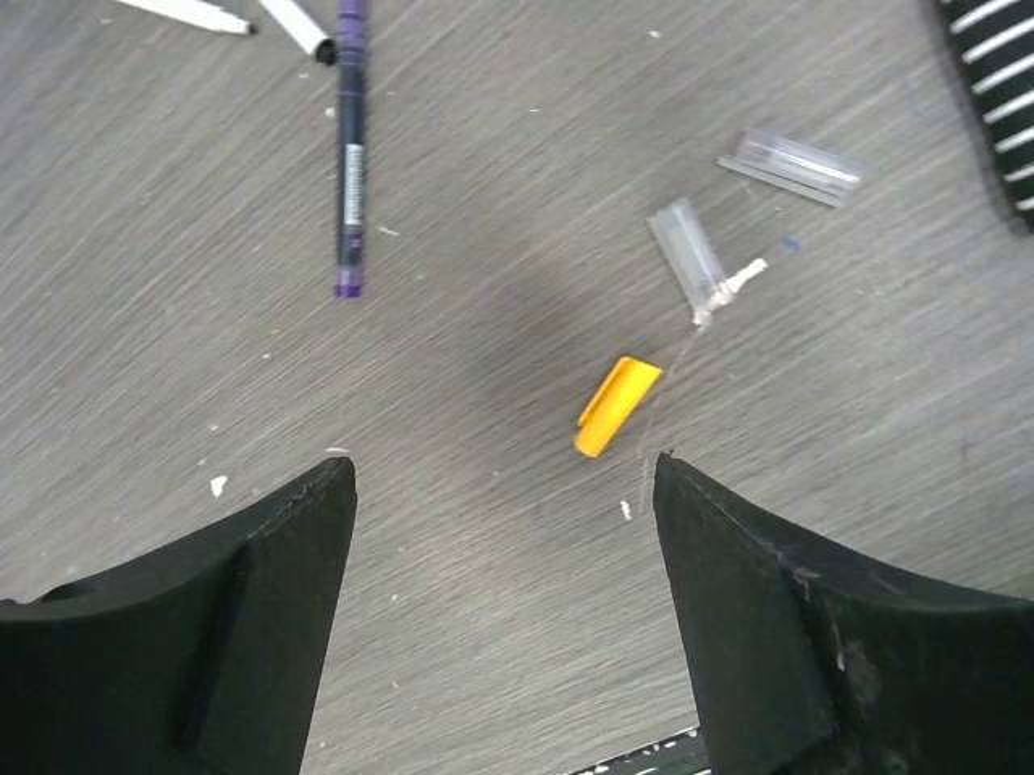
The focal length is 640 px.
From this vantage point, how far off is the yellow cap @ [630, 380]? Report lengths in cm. 22.9 cm or so.
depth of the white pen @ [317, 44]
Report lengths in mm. I'd say 234 mm.
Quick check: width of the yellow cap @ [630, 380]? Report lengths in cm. 1.5 cm, roughly.
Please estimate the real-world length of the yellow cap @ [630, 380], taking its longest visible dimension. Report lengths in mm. Roughly 40 mm.
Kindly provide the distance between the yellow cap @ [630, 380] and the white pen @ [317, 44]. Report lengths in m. About 0.170 m, straight-line.
